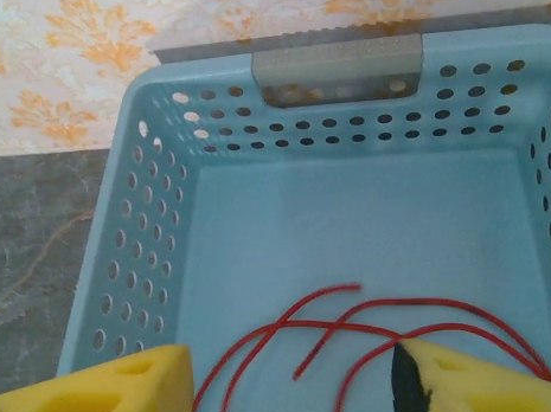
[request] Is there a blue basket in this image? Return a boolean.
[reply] True
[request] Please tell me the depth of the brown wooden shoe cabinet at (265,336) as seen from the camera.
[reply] I can't tell, because I don't see any brown wooden shoe cabinet.
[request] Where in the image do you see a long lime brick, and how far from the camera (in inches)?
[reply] I can't find the long lime brick in this picture.
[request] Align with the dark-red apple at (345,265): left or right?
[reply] I can't answer that: there isn't a dark-red apple in the photo.
